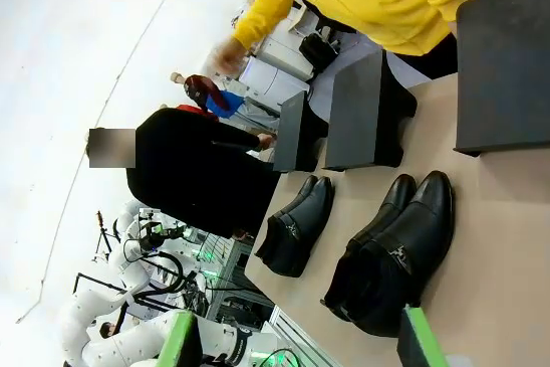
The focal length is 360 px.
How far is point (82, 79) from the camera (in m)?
4.65
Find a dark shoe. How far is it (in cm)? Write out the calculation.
Location: (297, 230)
Endpoints: (276, 273), (322, 178)
Span in the image = √((322 − 276)² + (273 − 178)²) = 106 px
True span ≈ 26.2 cm
Distance = focal length × true span / span in the image = 360 × 26.2 / 106 = 89.0 cm
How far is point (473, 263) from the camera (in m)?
0.45
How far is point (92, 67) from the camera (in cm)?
467.1
